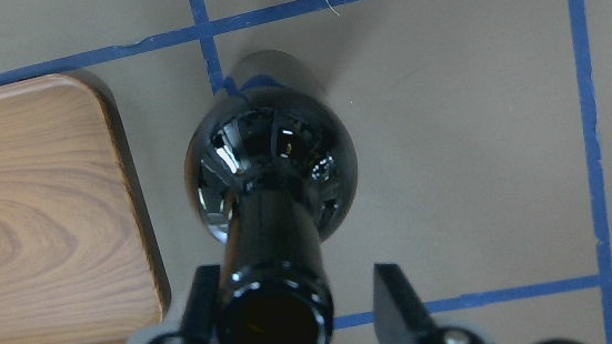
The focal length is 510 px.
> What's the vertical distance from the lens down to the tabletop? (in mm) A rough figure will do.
355 millimeters
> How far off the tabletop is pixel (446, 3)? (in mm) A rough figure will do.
0 millimeters
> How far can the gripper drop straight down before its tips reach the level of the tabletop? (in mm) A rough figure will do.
211 millimeters
